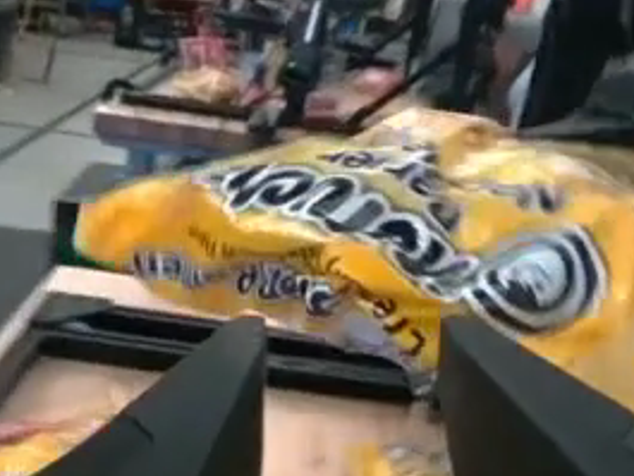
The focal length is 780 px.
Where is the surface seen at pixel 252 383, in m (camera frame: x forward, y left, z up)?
(0.084, 0.007, -0.016)

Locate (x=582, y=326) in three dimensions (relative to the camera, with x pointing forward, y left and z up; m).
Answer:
(0.137, -0.046, -0.015)

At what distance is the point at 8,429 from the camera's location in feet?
1.57

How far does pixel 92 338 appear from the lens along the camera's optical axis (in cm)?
64.2

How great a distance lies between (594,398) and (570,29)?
1.568ft

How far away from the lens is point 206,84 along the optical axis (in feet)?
6.42

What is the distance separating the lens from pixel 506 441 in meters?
0.08

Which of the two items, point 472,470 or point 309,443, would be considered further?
point 309,443

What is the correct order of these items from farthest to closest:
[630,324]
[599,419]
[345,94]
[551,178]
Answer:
[345,94], [551,178], [630,324], [599,419]

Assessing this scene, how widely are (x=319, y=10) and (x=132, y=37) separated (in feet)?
14.92

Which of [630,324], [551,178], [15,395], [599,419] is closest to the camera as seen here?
[599,419]

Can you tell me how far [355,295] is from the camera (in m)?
0.14

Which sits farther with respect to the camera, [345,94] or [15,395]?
[345,94]

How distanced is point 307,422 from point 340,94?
143.7 centimetres

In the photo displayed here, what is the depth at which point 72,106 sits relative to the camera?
5.54 m

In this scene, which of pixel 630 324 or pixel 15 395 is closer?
pixel 630 324

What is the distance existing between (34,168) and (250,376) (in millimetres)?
4330

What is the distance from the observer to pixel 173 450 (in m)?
0.07

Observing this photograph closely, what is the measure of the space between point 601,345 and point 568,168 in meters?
0.05

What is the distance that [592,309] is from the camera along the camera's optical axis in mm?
139

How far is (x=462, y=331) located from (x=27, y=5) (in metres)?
6.35

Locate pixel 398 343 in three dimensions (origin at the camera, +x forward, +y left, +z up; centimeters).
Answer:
(13.8, -1.4, -1.9)

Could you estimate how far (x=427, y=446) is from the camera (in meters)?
0.60
